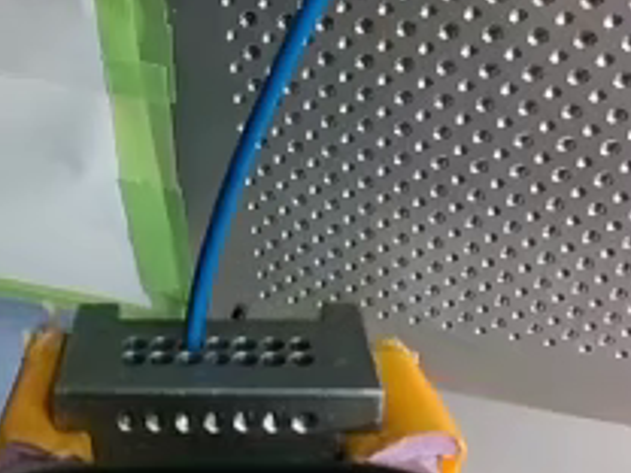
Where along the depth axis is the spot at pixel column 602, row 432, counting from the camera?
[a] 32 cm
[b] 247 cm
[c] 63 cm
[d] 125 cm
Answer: c
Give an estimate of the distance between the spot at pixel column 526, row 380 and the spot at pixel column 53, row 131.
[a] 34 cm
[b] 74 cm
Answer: a
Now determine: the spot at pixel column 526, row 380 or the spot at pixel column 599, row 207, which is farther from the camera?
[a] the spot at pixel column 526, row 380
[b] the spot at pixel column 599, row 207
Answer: a
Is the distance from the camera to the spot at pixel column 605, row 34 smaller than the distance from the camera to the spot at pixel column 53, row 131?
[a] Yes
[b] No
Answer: a
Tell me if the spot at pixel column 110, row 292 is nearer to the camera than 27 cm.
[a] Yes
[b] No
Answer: b
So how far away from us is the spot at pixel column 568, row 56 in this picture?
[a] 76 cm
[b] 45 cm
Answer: b
